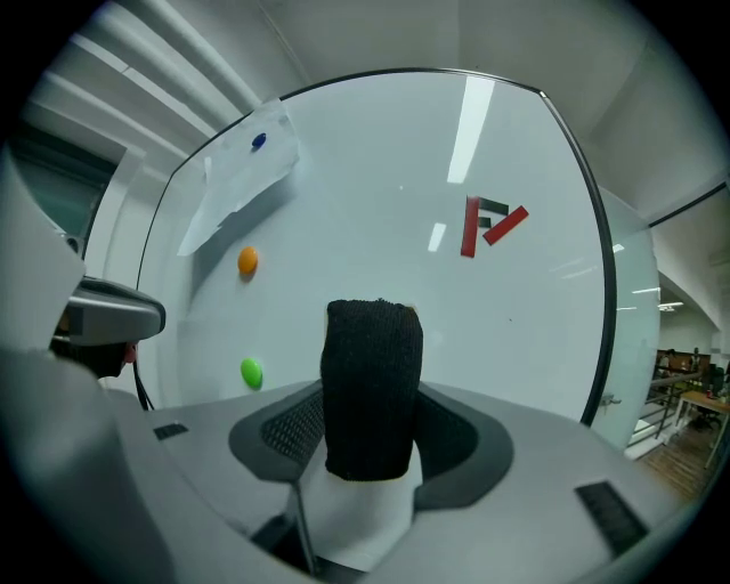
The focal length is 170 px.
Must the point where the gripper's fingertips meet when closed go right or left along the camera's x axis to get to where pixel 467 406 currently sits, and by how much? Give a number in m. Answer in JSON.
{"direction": "right", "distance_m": 0.048}

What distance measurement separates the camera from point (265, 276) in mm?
161

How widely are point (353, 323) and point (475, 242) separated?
0.357ft

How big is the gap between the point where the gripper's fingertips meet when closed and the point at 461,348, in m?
0.075

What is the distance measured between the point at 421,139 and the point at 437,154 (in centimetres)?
2.8

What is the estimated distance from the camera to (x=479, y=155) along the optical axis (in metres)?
0.122

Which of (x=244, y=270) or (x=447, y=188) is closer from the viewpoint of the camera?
(x=447, y=188)

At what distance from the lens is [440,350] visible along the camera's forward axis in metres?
0.114

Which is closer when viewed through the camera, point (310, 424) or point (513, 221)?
point (310, 424)

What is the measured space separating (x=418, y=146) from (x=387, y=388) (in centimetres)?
20.8

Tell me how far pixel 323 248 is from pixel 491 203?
0.150m

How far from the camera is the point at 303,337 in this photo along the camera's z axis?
0.142 meters

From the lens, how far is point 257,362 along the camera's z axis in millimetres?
152

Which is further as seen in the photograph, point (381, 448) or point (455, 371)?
point (455, 371)

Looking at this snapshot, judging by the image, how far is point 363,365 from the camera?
0.084m

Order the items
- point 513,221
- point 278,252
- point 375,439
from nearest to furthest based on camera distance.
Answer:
point 375,439, point 513,221, point 278,252

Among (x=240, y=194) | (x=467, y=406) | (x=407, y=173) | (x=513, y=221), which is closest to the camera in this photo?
(x=467, y=406)

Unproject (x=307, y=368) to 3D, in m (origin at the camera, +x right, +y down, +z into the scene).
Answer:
(-0.052, 0.065, 0.138)

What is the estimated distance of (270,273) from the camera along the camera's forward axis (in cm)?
15.9

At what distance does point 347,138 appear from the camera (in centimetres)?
16.0

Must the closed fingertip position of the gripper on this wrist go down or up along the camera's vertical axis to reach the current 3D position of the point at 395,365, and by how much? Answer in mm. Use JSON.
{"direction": "up", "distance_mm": 17}

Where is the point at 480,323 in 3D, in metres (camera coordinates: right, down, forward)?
(0.081, 0.021, 0.110)

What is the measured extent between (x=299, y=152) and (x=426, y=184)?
0.169 meters

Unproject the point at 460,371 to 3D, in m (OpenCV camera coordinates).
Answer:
(0.067, 0.056, 0.109)

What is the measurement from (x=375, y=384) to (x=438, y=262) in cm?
9.4

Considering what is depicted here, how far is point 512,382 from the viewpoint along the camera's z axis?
0.319ft

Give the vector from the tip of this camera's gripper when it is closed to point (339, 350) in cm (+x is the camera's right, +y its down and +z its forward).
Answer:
(-0.9, -2.1, -1.3)
